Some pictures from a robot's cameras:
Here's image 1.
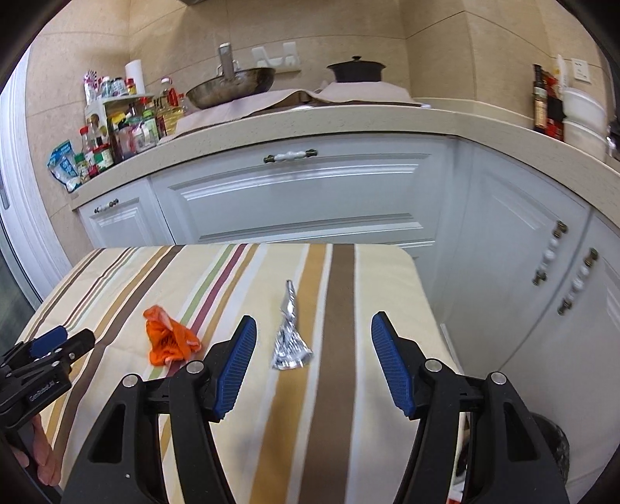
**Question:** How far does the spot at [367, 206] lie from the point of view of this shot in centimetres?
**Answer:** It's 57.8 centimeters away.

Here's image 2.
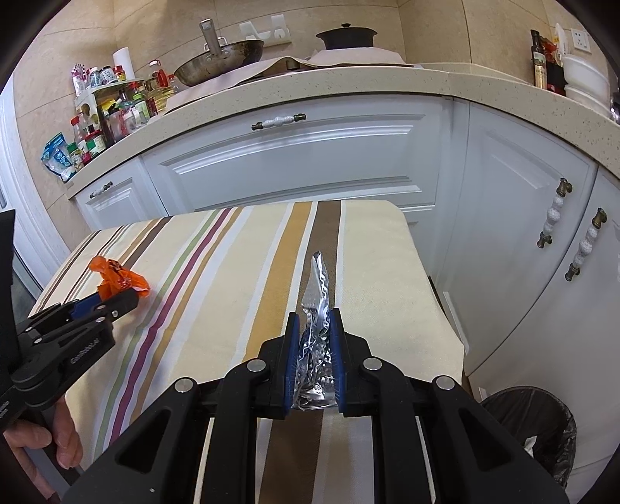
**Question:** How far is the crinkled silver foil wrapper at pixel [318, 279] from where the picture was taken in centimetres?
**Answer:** 12.3 centimeters or so.

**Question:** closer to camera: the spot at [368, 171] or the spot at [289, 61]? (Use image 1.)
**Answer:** The spot at [368, 171] is closest.

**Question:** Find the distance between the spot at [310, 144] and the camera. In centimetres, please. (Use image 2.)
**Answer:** 49.5 centimeters or so.

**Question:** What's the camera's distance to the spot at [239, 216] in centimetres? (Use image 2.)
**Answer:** It's roughly 30.8 centimeters from the lens.

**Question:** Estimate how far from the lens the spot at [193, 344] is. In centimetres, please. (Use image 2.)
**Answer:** Roughly 16.8 centimeters.

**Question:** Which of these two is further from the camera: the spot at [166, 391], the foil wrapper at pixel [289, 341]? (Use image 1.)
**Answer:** The foil wrapper at pixel [289, 341], it's more distant.

